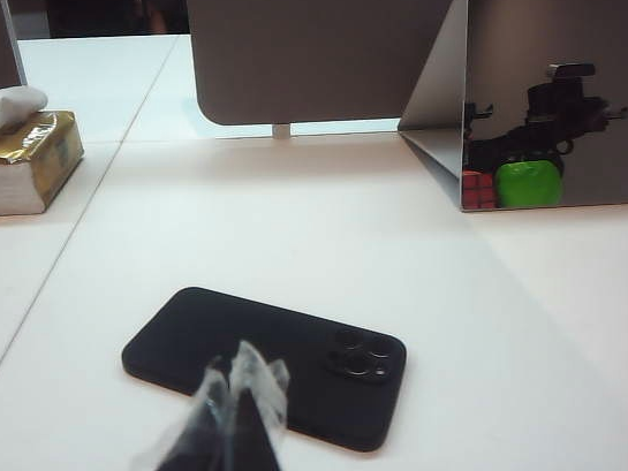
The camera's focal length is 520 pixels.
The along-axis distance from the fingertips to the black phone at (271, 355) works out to sixteen centimetres.
